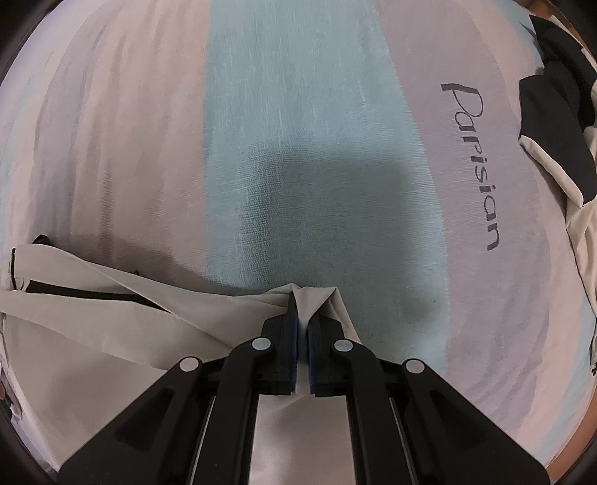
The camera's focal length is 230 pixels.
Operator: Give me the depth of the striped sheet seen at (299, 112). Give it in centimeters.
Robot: In this image, the depth of the striped sheet seen at (299, 112) is roughly 11.9 centimeters.
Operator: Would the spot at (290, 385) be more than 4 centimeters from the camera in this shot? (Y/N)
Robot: Y
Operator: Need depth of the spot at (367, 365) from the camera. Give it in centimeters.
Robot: The estimated depth of the spot at (367, 365) from the camera is 6.6 centimeters.
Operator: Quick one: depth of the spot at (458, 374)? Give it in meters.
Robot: The z-distance from the camera to the spot at (458, 374) is 0.119 meters.
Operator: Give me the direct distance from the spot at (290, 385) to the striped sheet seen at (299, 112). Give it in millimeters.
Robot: The straight-line distance between the spot at (290, 385) and the striped sheet seen at (299, 112) is 134 millimeters.
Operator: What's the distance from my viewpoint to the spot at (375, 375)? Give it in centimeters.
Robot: The estimated depth of the spot at (375, 375) from the camera is 6.2 centimeters.
